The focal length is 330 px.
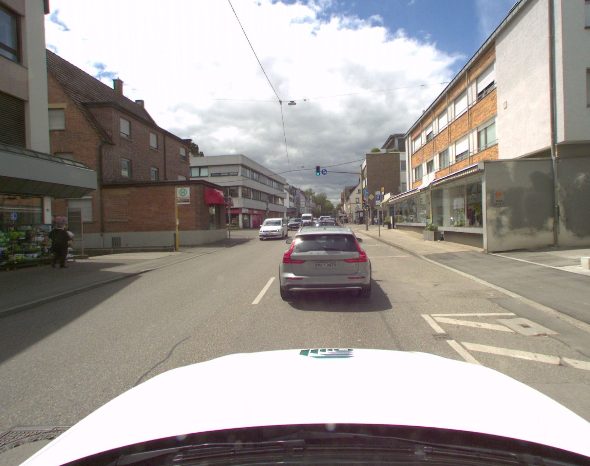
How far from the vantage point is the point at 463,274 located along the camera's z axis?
8.57 metres

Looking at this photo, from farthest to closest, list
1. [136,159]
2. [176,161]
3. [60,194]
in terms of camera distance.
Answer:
[176,161] > [136,159] > [60,194]

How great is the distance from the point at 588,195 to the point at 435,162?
14.6 m

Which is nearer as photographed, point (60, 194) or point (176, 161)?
point (60, 194)

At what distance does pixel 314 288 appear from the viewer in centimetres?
594

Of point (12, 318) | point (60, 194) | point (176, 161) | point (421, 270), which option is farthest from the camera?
point (176, 161)

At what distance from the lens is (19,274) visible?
35.9 feet

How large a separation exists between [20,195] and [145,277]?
5772 mm

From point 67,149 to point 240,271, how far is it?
19429 mm

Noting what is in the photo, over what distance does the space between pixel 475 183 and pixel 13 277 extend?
61.3 ft

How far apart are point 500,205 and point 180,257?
1363cm

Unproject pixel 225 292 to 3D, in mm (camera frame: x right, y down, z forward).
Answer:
(-1525, 1322, 7639)

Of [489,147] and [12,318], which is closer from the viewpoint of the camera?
[12,318]

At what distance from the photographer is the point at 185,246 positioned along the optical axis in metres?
21.9

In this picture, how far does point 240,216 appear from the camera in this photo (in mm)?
56317

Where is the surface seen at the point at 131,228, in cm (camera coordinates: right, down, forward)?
(-1068, -32, 2285)

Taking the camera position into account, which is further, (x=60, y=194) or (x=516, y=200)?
(x=60, y=194)

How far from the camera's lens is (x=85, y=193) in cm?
1427

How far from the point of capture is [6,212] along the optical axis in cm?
1255

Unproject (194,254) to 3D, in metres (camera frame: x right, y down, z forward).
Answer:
(-5.01, 1.06, 17.22)

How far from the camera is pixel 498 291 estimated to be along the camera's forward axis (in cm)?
662

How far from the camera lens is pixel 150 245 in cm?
2252

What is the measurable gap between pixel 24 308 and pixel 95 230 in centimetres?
1773
